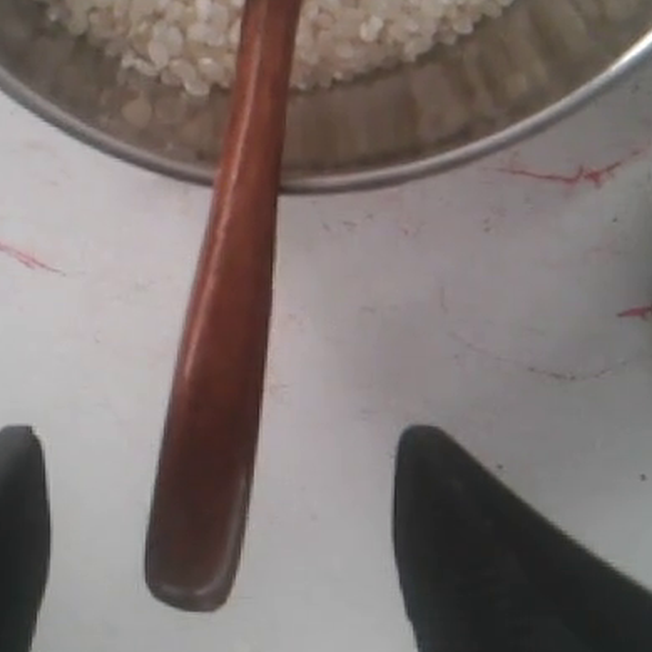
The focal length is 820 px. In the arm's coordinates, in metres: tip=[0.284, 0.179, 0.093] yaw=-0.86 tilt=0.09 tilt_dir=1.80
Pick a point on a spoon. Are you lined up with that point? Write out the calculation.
Spoon: at (218, 360)
Where the gripper would land: (225, 503)
Gap right in the image ≈ -0.001 m
Gap up in the image ≈ 0.023 m
Image right, in the arm's axes = (cos(yaw), sin(yaw)) = (cos(-0.86), sin(-0.86)) = (0.652, -0.758)
Image up, in the arm's axes = (-sin(yaw), cos(yaw)) = (0.758, 0.652)
Move = gap right × image right + gap up × image up = -0.001 × (0.652, -0.758) + 0.023 × (0.758, 0.652) = (0.017, 0.016) m
Goal = tip + move = (0.284, 0.179) + (0.017, 0.016) = (0.301, 0.195) m
Length of the move = √(0.017² + 0.016²) = 0.023 m
Lined up (within 0.02 m)? 0.023 ≥ 0.02, so no
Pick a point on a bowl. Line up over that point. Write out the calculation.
Bowl: at (348, 159)
Where the gripper would land: (225, 503)
Gap right in the image ≈ 0.017 m
Gap up in the image ≈ 0.051 m
Image right, in the arm's axes = (cos(yaw), sin(yaw)) = (cos(-0.86), sin(-0.86)) = (0.652, -0.758)
Image up, in the arm's axes = (-sin(yaw), cos(yaw)) = (0.758, 0.652)
Move = gap right × image right + gap up × image up = 0.017 × (0.652, -0.758) + 0.051 × (0.758, 0.652) = (0.050, 0.020) m
Goal = tip + move = (0.284, 0.179) + (0.050, 0.020) = (0.334, 0.199) m
Length of the move = √(0.050² + 0.020²) = 0.054 m
Already lined up (within 0.02 m)? 0.054 ≥ 0.02, so no
